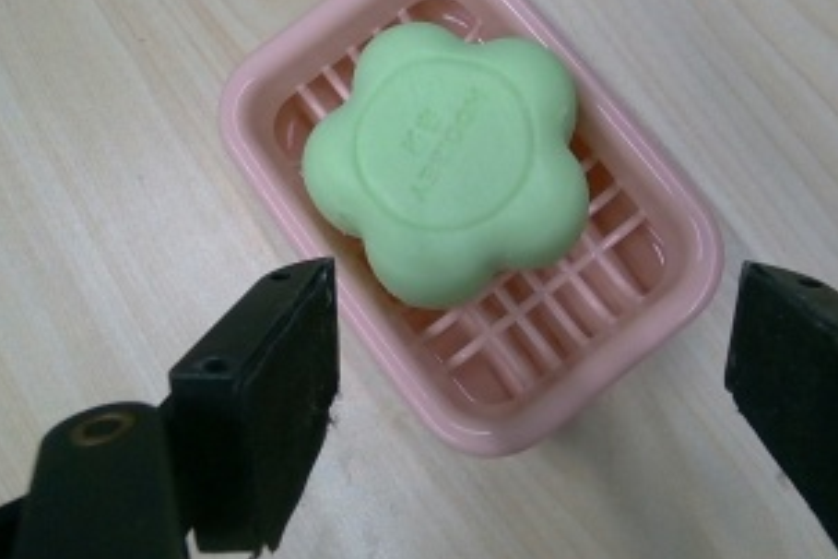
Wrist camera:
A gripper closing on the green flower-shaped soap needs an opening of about 5.9 cm.
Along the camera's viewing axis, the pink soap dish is 15.7 cm out.
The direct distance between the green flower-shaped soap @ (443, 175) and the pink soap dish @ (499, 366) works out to 5.6 cm.
